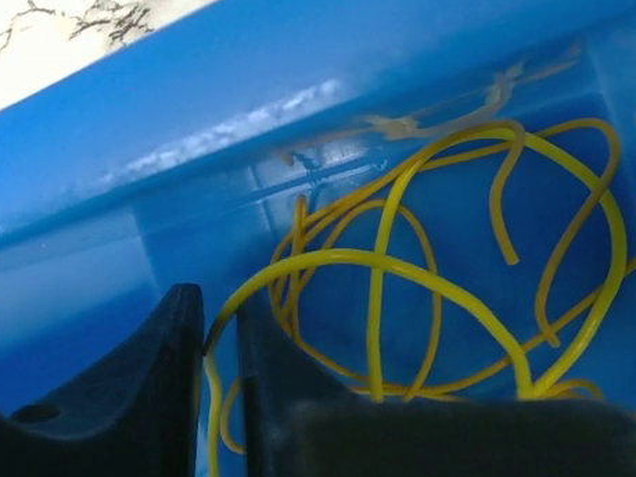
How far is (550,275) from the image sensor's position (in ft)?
0.466

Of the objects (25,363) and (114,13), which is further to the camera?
(114,13)

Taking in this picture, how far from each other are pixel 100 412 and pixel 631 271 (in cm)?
11.7

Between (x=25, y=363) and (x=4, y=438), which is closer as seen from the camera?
(x=4, y=438)

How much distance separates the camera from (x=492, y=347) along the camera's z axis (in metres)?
0.148

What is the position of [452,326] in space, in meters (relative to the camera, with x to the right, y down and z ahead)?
(0.032, 0.021, 0.150)

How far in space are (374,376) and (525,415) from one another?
12.3 centimetres

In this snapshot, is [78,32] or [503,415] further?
[78,32]

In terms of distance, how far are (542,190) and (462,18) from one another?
0.106 metres

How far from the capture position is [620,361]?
0.143 metres

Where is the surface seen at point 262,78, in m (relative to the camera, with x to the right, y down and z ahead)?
(-0.004, -0.013, 0.047)

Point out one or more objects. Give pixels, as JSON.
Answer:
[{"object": "yellow cable", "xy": [373, 318]}]

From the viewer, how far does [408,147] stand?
0.482 feet

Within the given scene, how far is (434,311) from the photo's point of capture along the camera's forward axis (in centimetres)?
15.0

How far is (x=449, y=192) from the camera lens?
0.479 feet

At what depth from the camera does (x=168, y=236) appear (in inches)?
6.74

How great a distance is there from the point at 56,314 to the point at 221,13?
0.364 ft

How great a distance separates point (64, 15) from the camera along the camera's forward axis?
176mm
